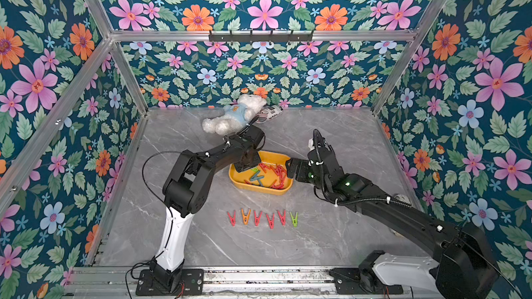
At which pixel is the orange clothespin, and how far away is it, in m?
(245, 217), 0.873 m
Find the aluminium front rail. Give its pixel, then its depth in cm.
(95, 282), 76.5 cm
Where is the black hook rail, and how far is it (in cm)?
(231, 38), 93.9 cm
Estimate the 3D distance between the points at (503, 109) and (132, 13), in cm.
119.6
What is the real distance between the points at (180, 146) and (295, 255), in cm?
64.0
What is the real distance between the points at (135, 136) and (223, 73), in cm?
52.5
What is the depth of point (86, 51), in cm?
85.1
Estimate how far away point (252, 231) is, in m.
0.854
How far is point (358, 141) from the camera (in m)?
1.101
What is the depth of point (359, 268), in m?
0.688
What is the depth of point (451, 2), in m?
0.816
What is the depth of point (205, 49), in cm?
102.0
